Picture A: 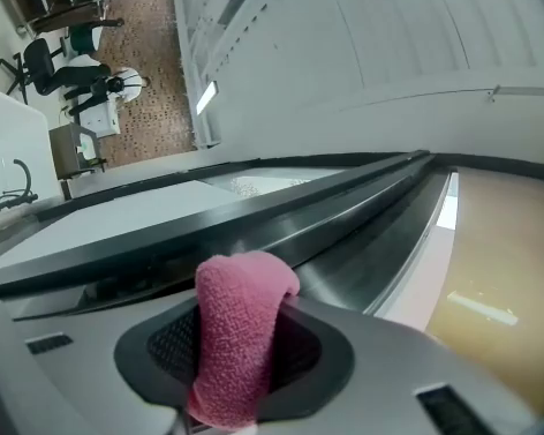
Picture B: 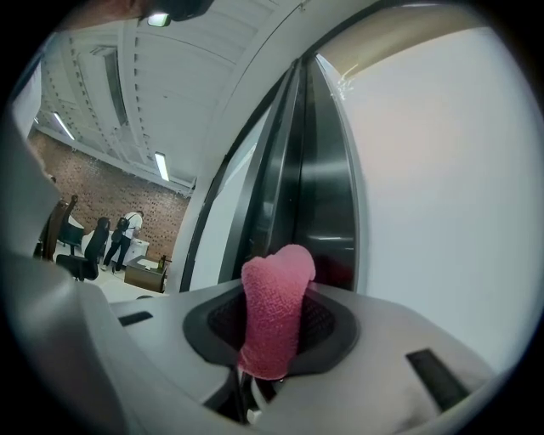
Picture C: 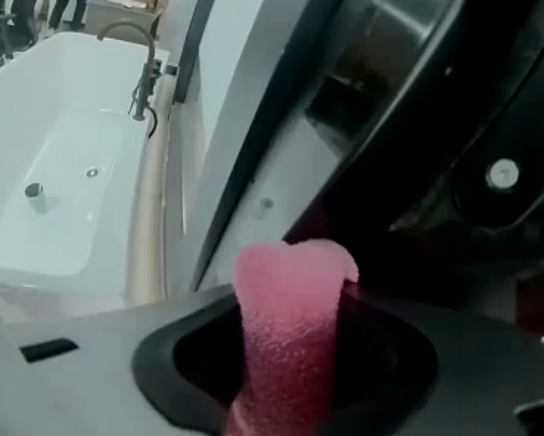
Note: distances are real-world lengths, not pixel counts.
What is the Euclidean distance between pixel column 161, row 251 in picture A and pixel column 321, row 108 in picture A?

approximately 132.6 centimetres

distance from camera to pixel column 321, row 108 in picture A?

approximately 109.2 centimetres

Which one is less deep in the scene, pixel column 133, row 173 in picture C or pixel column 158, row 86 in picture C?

pixel column 133, row 173 in picture C

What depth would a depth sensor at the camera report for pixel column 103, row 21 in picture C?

approximately 83.9 centimetres

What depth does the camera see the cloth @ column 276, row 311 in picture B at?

approximately 7.3 centimetres

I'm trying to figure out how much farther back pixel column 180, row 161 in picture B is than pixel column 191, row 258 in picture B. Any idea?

approximately 83.2 centimetres

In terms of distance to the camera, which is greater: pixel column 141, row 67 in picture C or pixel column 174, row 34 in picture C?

pixel column 174, row 34 in picture C

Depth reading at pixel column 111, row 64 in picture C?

approximately 83.0 centimetres

